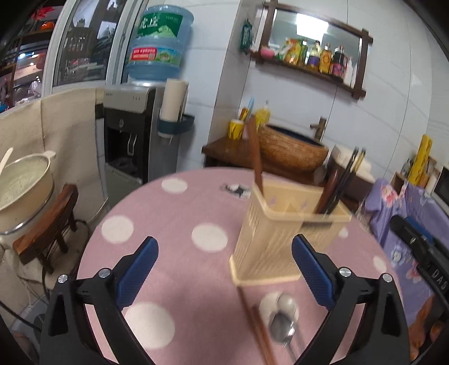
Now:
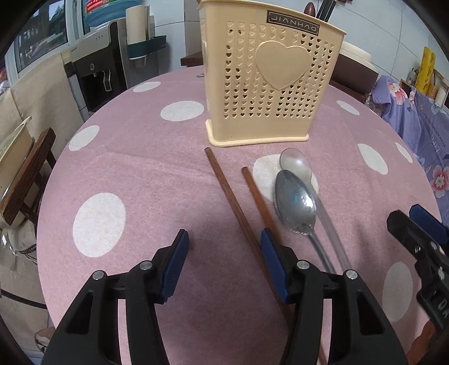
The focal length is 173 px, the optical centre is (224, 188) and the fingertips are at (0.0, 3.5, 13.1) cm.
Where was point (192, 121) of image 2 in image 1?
[219, 254]
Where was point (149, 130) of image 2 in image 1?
[184, 253]
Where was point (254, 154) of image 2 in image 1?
[262, 292]
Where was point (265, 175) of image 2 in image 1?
[266, 310]
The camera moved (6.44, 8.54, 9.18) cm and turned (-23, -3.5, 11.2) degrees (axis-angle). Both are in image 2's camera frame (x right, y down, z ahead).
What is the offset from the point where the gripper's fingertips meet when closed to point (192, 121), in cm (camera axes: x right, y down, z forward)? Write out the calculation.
In image 1: (219, 254)
Lens distortion: too large to triangulate
Estimated depth ≈ 22.5 cm
Right of the camera ≈ -4.5 cm
Down from the camera ≈ -9.4 cm
From the fingertips = (right, down, depth) − fingertips = (-4.5, -9.4, 22.5) − (0.0, 3.5, 13.1) = (-4.5, -12.9, 9.4) cm
Between the fingers? no
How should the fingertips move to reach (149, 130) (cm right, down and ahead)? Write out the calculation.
In image 1: (184, 253)
Lens distortion: too large to triangulate
Estimated depth ≈ 21.3 cm
Right of the camera ≈ -10.4 cm
Down from the camera ≈ -8.0 cm
From the fingertips = (right, down, depth) − fingertips = (-10.4, -8.0, 21.3) − (0.0, 3.5, 13.1) = (-10.4, -11.5, 8.2) cm
Between the fingers? no
